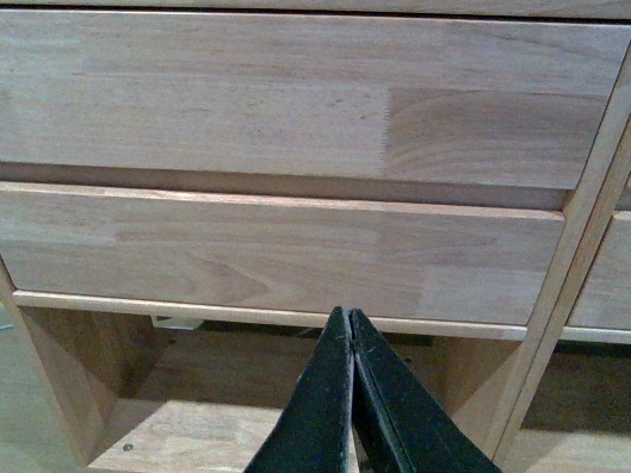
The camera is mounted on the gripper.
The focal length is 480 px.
1. Could you figure out which of the spot at pixel 619,456 and the spot at pixel 105,16 is farther away? Answer in a sentence.
It would be the spot at pixel 619,456.
2. Could you figure out which of the spot at pixel 517,212 and the spot at pixel 531,67 is farther away? Answer in a sentence.
It would be the spot at pixel 517,212.
3. Work out how far the spot at pixel 74,79 is from the camera's viewpoint. A rough figure will do. Tell me briefly.
Around 38 centimetres.
